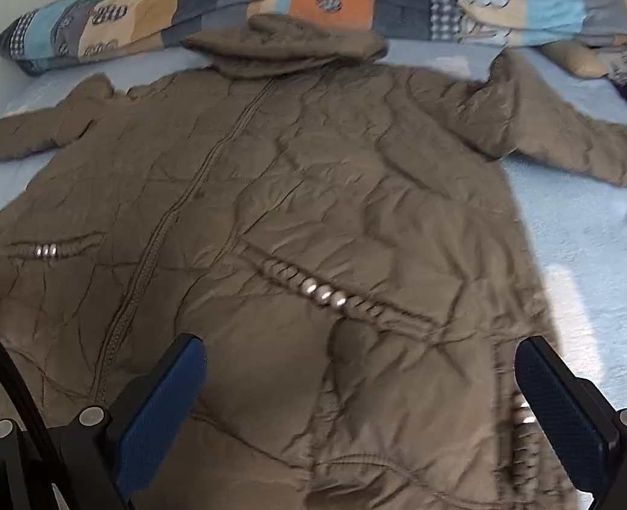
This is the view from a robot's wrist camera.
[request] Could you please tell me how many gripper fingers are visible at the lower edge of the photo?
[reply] There are two gripper fingers visible.
[request] I need to know which of the point at (230, 109) and the coat at (271, 248) is farther from the camera. Reply in plain English.
[reply] The point at (230, 109) is the farther one.
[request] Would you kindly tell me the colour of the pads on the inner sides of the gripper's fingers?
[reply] The pads on the gripper's fingers are dark blue.
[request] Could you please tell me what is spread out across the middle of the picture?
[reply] It is a quilted jacket with a zip down the front.
